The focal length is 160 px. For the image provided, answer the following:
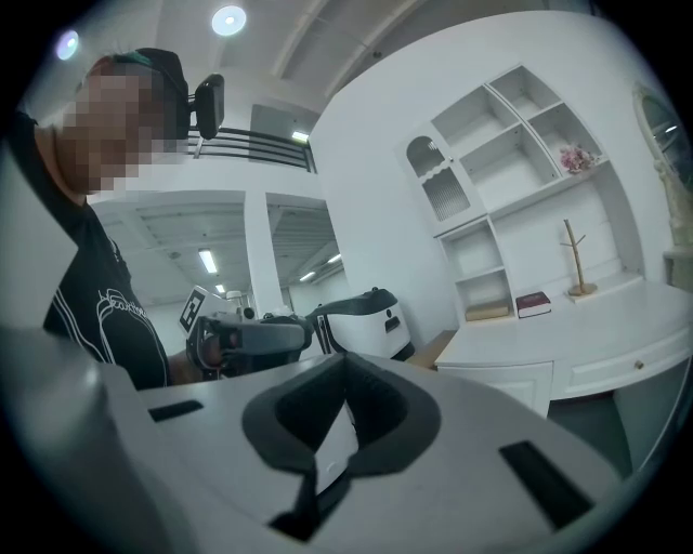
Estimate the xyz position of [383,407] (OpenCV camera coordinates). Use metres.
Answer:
(0.019, 0.067, 0.069)

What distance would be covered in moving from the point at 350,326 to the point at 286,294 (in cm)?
444.5

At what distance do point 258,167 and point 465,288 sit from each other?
89.61 inches

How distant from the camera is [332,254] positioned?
4240 millimetres

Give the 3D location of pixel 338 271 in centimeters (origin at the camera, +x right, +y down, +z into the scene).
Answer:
(-23.4, -14.0, 466.1)

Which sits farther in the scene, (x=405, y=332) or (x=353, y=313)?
(x=405, y=332)

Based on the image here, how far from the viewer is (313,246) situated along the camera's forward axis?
3.954 metres

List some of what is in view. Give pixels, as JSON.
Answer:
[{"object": "desk", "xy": [564, 344]}]

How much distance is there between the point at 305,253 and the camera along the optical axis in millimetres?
4318

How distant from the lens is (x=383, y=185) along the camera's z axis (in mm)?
1289

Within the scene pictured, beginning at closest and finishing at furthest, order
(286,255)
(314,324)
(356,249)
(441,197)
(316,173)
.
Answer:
(441,197) → (314,324) → (356,249) → (316,173) → (286,255)

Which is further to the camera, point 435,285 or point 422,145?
point 435,285

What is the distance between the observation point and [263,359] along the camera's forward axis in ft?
0.485

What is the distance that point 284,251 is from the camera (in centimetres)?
379.8

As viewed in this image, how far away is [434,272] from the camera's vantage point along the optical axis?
3.460ft

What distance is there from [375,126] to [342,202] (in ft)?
2.803

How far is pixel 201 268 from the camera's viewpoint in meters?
2.864

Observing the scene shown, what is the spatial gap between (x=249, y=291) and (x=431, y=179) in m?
5.091
